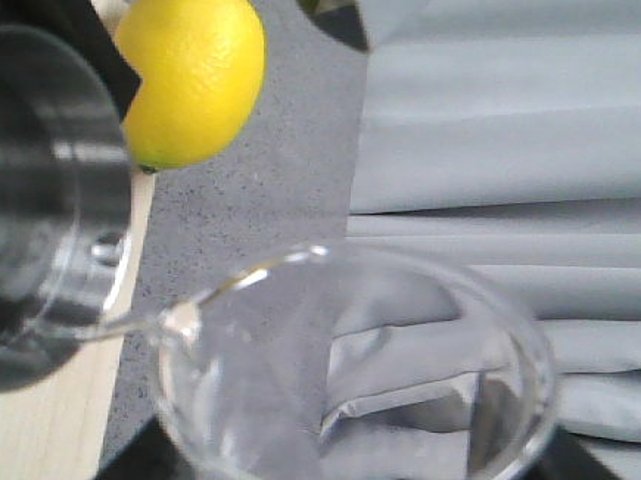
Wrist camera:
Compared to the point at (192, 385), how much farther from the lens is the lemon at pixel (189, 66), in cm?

17.7 cm.

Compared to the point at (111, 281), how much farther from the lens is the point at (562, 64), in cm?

58.3 cm.

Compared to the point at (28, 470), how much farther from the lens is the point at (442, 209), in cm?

39.9 cm.

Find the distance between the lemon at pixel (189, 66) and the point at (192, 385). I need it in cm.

20.1 cm.

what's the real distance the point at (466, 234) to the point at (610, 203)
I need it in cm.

12.9 cm.

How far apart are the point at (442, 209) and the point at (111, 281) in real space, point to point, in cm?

58.3 cm.

